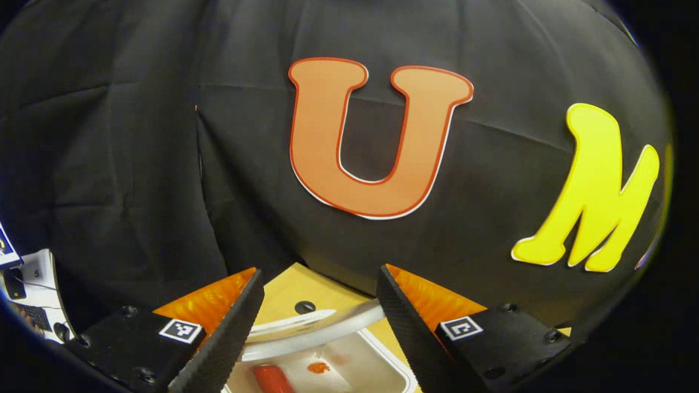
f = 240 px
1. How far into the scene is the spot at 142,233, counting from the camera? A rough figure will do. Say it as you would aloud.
Four hundred eighty-eight millimetres.
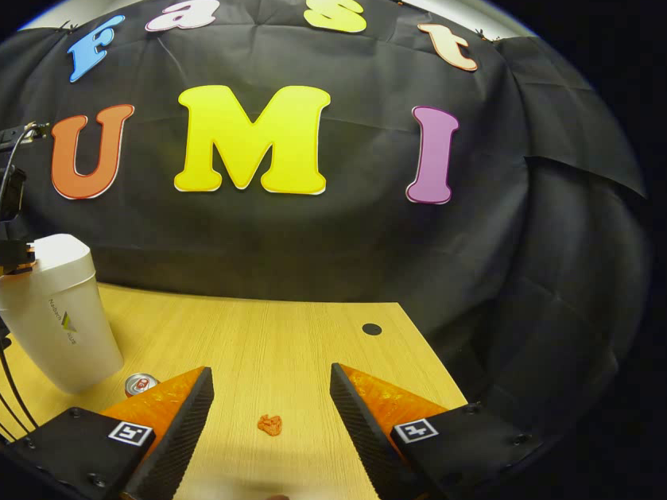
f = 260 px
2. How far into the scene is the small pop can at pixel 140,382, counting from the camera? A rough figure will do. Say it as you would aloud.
Two hundred thirty-nine millimetres.
